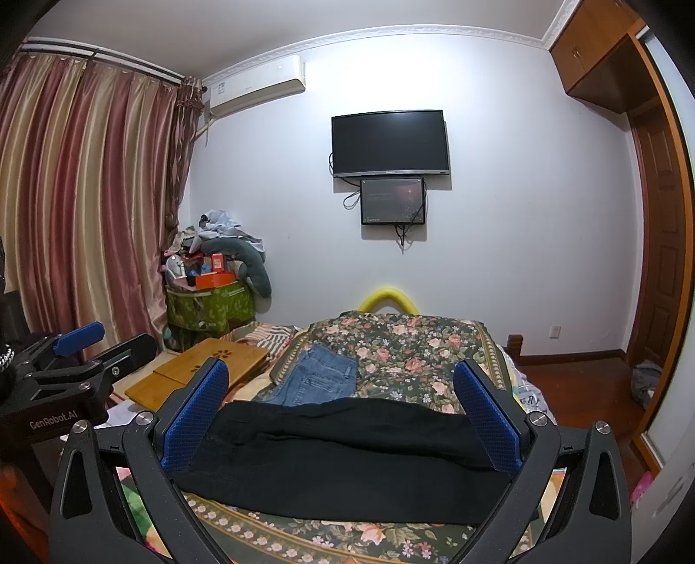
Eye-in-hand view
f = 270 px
i need the depth for the surface at [205, 201]
Use metres. Use a full sentence.
=> Seen from the camera, the surface at [205, 201] lies at a depth of 1.96 meters.
What distance is the surface at [461, 245] from the camera at, in metres? Use a full sentence.
=> In camera coordinates, the surface at [461, 245] has a depth of 1.53 meters.
How much distance lies between the surface at [126, 291] and the surface at [359, 322], point to point, in metres? Use a full sentence.
=> The direct distance between the surface at [126, 291] and the surface at [359, 322] works out to 1.49 meters.
